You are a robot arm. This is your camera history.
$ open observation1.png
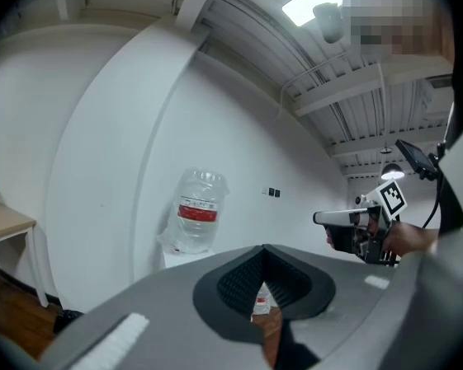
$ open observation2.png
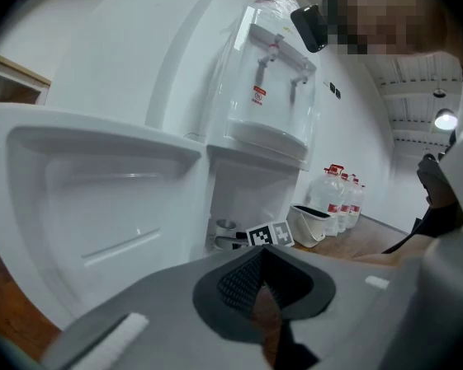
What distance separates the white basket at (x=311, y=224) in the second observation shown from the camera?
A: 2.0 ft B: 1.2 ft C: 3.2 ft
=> A
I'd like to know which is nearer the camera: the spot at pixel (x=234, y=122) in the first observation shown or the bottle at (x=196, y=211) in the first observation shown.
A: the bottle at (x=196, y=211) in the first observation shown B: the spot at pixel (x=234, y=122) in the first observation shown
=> A
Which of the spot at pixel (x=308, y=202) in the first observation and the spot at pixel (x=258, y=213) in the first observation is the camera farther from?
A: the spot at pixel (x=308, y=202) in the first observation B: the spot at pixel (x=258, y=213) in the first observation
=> A
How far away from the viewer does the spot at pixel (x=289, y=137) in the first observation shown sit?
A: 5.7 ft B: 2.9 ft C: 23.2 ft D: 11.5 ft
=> A
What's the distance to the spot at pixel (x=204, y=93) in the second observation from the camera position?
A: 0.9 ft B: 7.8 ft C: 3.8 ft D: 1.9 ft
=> D
